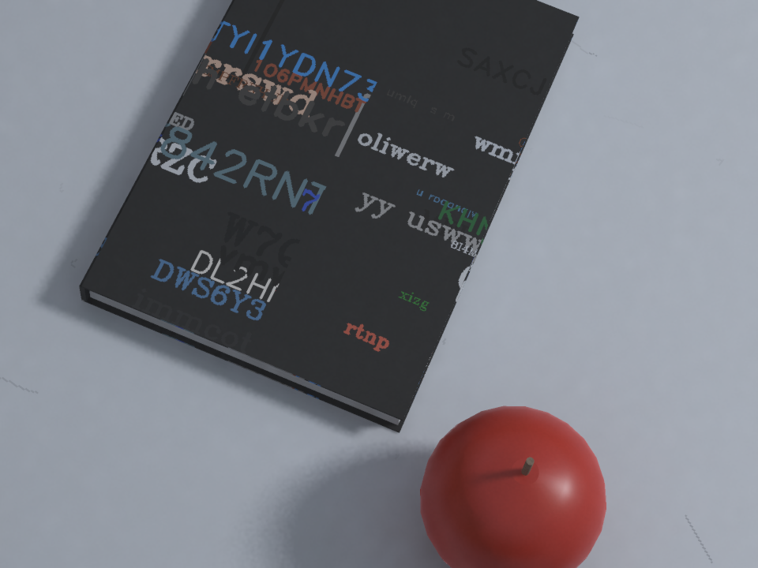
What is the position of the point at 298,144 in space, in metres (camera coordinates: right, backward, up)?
(-0.029, -0.677, 0.050)

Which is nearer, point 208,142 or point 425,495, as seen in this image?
point 425,495

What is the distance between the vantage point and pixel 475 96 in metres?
0.690

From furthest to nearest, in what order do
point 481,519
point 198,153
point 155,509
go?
point 198,153, point 155,509, point 481,519

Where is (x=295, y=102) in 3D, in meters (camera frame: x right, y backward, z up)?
(-0.030, -0.684, 0.065)

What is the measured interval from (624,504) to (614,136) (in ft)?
0.466

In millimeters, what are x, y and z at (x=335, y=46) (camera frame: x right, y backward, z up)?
(-16, -695, 87)

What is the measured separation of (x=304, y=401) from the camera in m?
0.651

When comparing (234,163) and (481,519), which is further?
(234,163)

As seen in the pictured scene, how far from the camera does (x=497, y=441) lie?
1.949ft

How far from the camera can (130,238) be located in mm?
657

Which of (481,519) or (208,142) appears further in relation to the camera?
(208,142)

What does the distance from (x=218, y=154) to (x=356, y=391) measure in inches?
3.99

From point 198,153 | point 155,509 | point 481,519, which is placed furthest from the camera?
point 198,153

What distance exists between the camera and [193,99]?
68.1cm

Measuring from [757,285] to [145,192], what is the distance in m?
0.221

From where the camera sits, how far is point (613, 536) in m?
0.640

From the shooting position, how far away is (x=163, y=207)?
0.663 metres

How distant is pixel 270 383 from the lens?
0.653 metres

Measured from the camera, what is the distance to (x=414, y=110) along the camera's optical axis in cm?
68.6

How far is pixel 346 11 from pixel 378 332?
129mm

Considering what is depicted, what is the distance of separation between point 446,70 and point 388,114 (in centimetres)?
2.9

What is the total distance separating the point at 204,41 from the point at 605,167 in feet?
0.510
